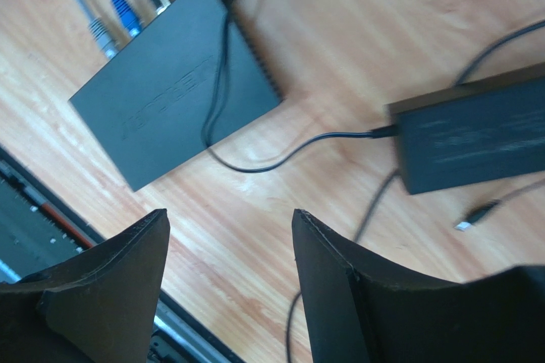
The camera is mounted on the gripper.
1. From the camera's viewpoint, on which side of the blue plug is the black power-adapter brick seen at <478, 136> located: left or right?
Right
2. Compared with panning left, does panning the camera right carry less or more chance of the black power-adapter brick seen at <478, 136> blocking the middle of the view?
More
3. If a curtain were drawn across the photo starting from the right edge, would the blue plug be hidden before the centre is?
No
4. If you crop this photo from the top edge downward, is the black power-adapter brick seen at <478, 136> the last of the two to be cut away, compared with the blue plug?
Yes
